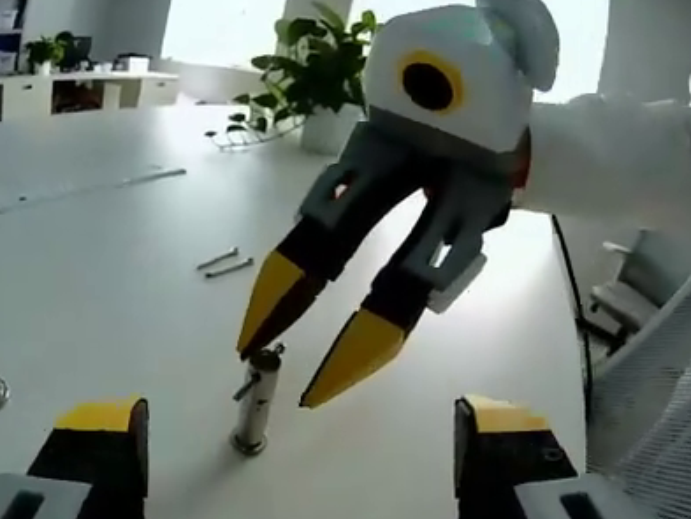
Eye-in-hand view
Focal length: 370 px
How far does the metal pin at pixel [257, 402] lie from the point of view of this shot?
0.146m.
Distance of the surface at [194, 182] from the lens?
0.478m.
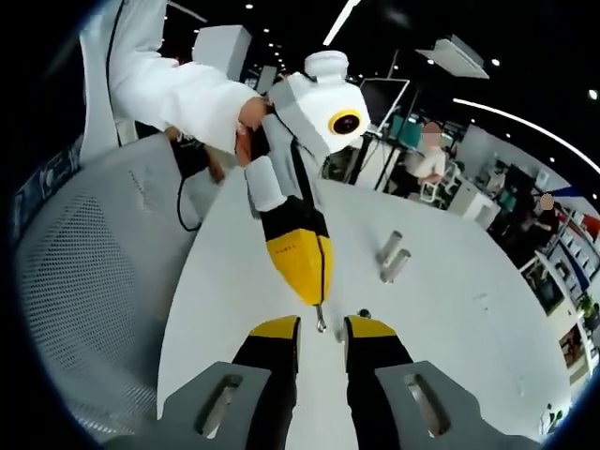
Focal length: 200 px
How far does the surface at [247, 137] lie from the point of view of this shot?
0.158m.
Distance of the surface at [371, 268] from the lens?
0.328m.
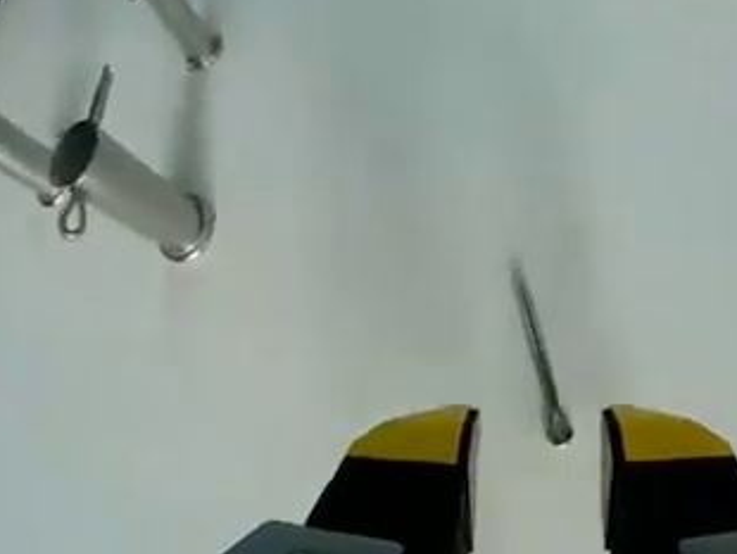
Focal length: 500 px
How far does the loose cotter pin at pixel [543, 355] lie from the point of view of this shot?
0.142m.
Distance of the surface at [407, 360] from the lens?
0.152m.
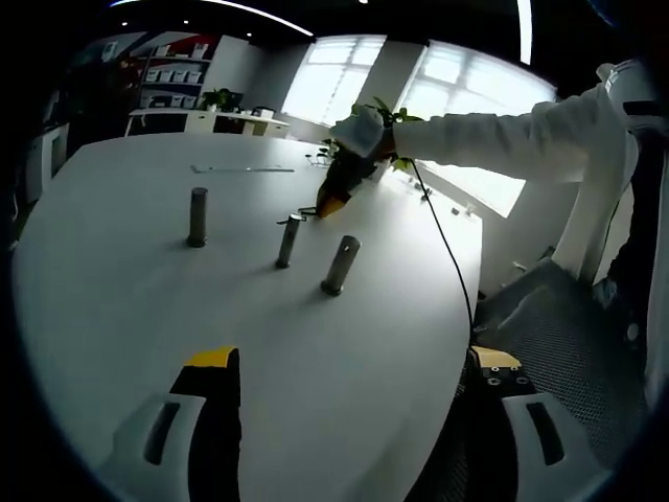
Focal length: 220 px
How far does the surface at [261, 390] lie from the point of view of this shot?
0.127m.
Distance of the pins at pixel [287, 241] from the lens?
0.230m.
